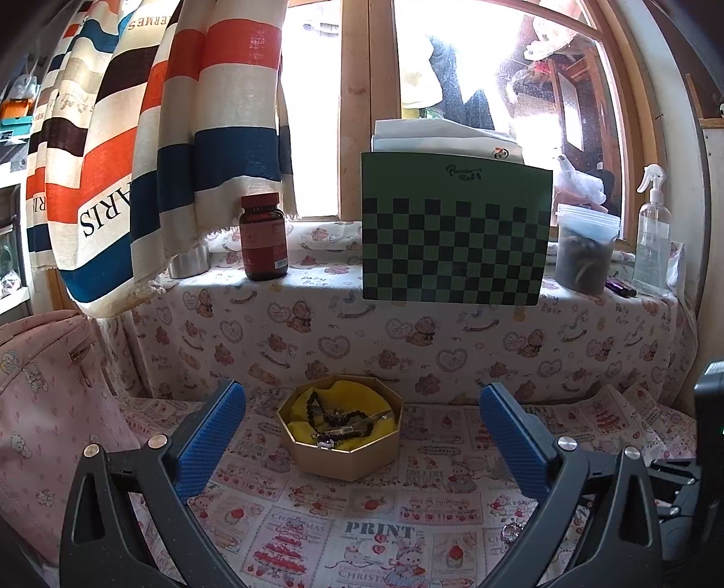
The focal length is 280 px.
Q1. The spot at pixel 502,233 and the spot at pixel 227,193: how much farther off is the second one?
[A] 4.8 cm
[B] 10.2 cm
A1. [A] 4.8 cm

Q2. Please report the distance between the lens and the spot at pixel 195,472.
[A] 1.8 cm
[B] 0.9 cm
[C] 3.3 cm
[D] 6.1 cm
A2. [D] 6.1 cm

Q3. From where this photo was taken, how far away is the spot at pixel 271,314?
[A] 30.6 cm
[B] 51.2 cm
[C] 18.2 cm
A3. [A] 30.6 cm

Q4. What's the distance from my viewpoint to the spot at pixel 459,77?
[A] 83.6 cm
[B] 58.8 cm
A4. [B] 58.8 cm

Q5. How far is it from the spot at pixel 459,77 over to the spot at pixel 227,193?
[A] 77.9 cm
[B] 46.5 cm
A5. [A] 77.9 cm

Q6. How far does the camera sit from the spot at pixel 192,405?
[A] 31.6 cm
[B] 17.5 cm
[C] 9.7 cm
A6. [A] 31.6 cm

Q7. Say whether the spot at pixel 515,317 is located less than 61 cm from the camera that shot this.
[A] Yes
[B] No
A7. [A] Yes

